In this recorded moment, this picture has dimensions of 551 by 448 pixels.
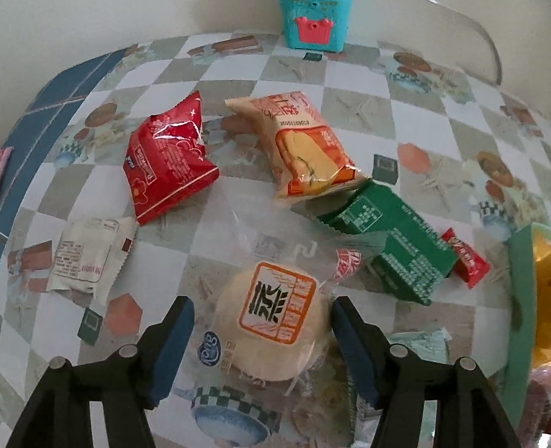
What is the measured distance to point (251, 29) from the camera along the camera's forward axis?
0.293 metres

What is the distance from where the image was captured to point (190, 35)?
30.4cm

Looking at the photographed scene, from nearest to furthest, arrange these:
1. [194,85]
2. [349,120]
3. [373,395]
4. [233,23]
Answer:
[373,395] → [349,120] → [194,85] → [233,23]

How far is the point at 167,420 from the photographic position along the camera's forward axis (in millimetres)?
111

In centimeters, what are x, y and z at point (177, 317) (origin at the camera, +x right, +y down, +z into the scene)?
(-3.9, 3.7, 9.3)

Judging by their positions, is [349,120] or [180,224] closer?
[180,224]

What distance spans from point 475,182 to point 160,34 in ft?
1.557

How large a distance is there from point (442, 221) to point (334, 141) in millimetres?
97

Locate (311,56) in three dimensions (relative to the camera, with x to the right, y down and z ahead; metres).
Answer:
(0.045, -0.197, 0.252)

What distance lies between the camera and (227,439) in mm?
107

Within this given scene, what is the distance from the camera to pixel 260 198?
0.172m

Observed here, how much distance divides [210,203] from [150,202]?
42 millimetres

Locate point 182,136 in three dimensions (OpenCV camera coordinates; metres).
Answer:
(-0.062, -0.059, 0.158)

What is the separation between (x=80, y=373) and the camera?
0.055m

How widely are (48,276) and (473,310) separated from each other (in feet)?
1.096

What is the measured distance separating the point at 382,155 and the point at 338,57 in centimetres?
15.7

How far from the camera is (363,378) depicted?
0.236ft

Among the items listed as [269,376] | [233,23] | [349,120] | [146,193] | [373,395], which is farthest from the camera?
[233,23]

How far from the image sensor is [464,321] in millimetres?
127

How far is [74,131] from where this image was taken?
229 mm

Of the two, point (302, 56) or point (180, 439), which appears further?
point (302, 56)

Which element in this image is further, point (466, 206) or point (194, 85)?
point (194, 85)

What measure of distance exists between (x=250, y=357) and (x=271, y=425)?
5.7cm
